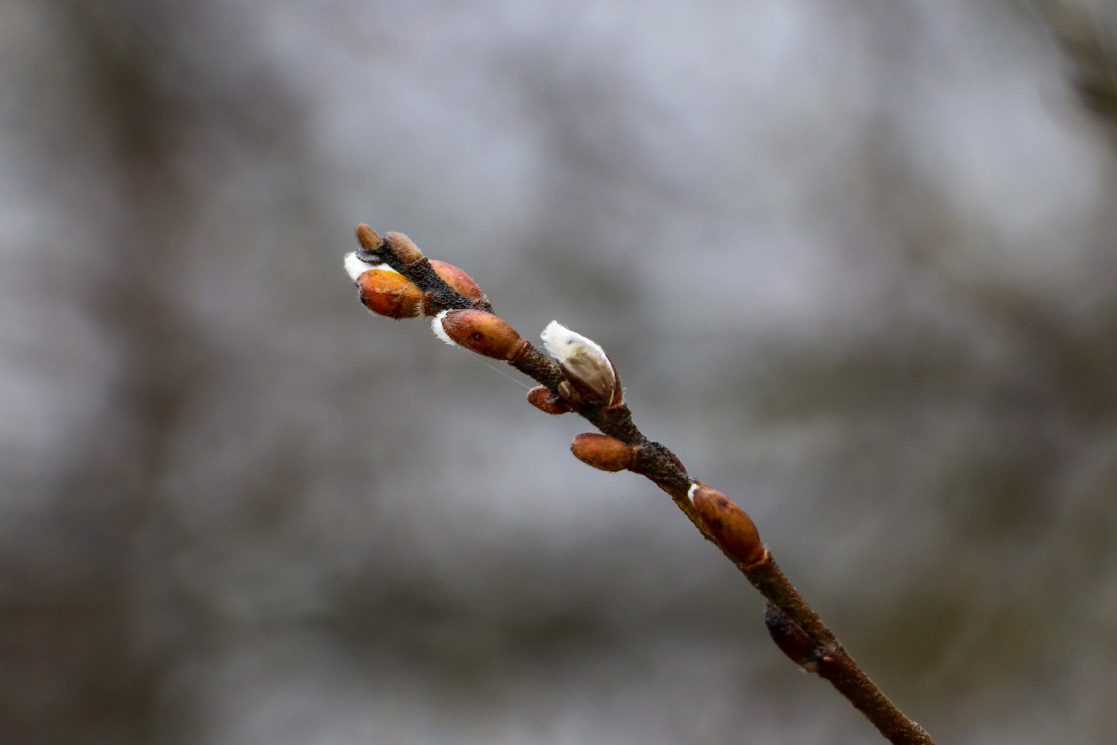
How far back from the lens is the papery white scale at (583, 364)?
Answer:
About 3.0 inches.
Depth estimate for the leaf bud at (479, 333), please.
Answer:
About 3.1 inches.
How far away from the viewer does pixel (548, 387) sit?
Answer:
About 3.3 inches.
Estimate the distance that separates the papery white scale at (583, 364) and pixel (797, 619).
Answer:
About 1.2 inches.
Are the camera and pixel (396, 252) more than 2 inches apart? Write 1 for yes and 0 for no.
Answer:
1
